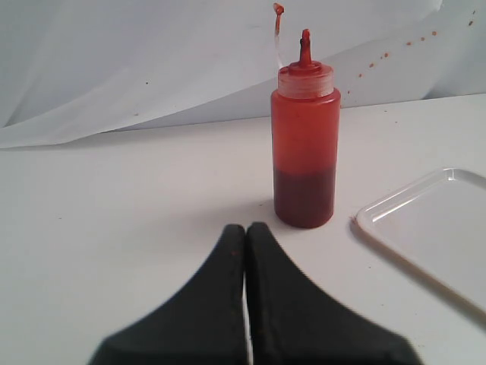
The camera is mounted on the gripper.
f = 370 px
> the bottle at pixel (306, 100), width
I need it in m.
The bottle at pixel (306, 100): about 0.065 metres.
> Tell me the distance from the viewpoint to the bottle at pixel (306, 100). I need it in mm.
Maybe 342 millimetres.
